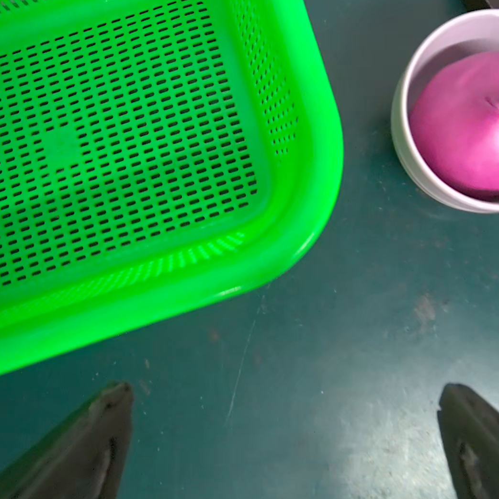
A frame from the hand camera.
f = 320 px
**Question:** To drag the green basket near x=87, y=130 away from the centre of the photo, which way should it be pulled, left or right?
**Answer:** left

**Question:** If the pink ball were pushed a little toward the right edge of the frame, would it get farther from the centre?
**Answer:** yes

